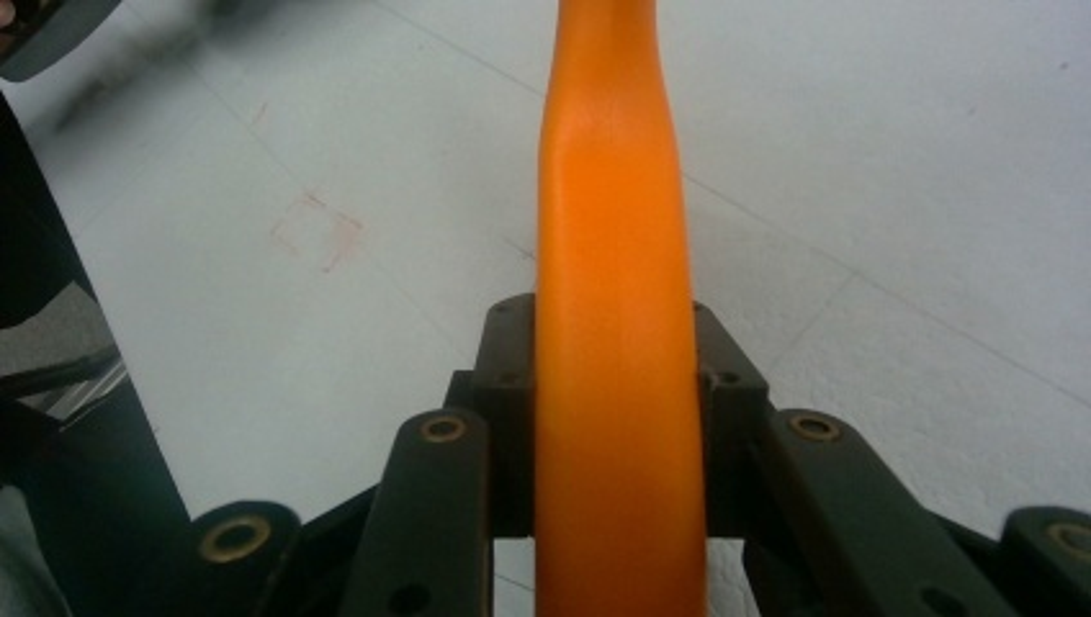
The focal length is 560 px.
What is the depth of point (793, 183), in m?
0.17
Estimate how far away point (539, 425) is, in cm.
7.7
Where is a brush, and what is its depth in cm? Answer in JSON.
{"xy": [616, 258], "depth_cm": 8.0}
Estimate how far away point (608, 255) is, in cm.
8.1
